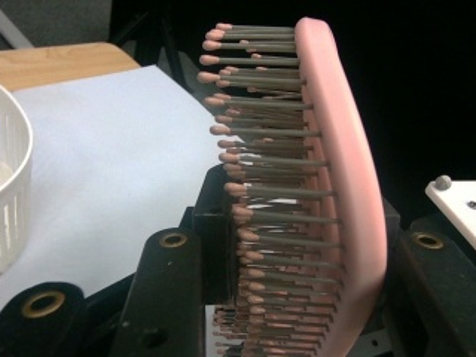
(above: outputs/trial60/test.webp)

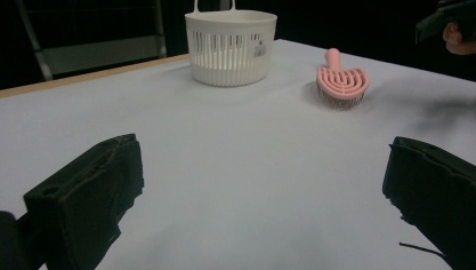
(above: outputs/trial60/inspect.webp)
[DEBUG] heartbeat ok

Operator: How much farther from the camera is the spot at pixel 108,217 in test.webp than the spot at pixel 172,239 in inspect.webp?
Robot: 13 centimeters
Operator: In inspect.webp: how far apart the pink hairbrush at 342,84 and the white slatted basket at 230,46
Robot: 17 centimeters
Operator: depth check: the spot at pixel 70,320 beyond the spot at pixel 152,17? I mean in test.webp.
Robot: no
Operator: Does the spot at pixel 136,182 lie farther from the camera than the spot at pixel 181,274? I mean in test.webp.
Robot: yes
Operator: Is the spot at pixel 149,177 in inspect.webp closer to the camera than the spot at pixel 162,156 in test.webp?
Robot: yes
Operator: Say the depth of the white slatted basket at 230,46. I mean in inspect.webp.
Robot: 37 centimeters
